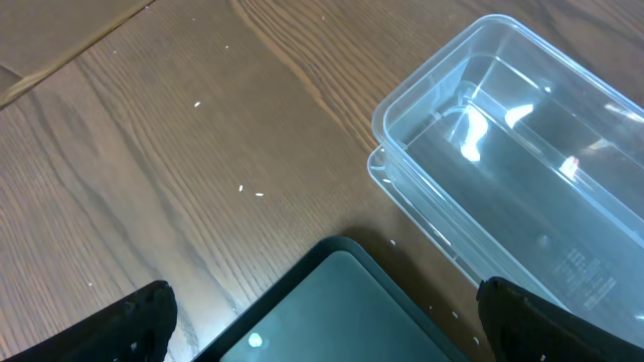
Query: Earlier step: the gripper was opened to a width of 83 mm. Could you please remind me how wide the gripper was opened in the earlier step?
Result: The gripper was opened to 83 mm.
Query: remaining end effector advance to the shallow black tray @ 342,317 (inches)? Answer in JSON.
Result: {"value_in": 5.3}
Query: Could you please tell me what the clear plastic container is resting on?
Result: A brown wood-grain surface
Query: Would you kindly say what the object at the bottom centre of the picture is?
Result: A dark, shallow tray with a raised rim
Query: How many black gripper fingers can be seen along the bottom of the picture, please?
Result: Two
Query: Report the horizontal and vertical correction that brings the gripper in line with the shallow black tray @ 342,317. Measure in inches. Answer in JSON. Count right and down as positive.
Result: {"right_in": 0.7, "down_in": 6.4}
